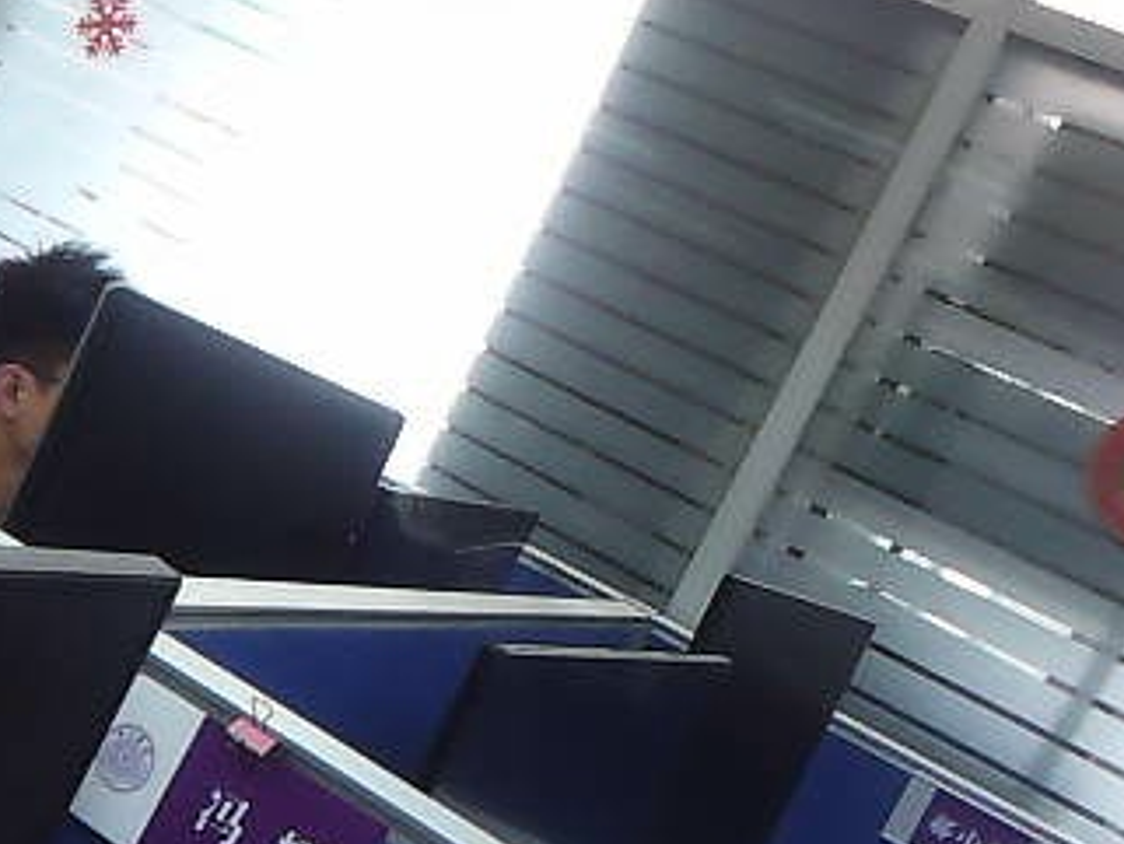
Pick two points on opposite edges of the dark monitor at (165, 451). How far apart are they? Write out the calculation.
Actual size ≈ 27.5 cm
Opposite edges: (62, 408), (356, 532)
Apparent size = sqrt((356 - 62)^2 + (532 - 408)^2) = 319 px
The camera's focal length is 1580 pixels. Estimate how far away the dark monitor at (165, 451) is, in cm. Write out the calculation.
Depth = focal length * actual size / apparent size = 1580 * 27.5 / 319 = 136.2 cm
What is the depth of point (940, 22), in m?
1.887
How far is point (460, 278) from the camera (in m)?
2.087
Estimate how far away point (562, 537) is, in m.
2.017
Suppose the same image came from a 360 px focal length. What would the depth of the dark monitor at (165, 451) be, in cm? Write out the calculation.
Depth = focal length * actual size / apparent size = 360 * 27.5 / 319 = 31.0 cm
